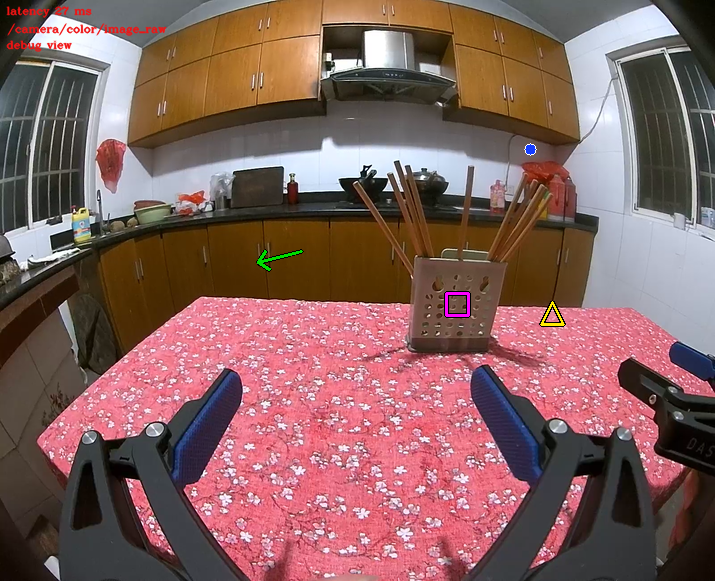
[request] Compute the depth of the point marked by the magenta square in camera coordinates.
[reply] approximately 0.37 meters
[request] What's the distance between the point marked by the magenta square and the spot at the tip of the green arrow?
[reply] approximately 1.38 meters
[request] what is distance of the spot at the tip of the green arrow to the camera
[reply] approximately 1.53 meters
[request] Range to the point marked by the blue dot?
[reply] approximately 1.79 meters
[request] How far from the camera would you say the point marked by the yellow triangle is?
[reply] approximately 0.52 meters
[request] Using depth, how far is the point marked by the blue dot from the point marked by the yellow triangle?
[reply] approximately 2.07 meters
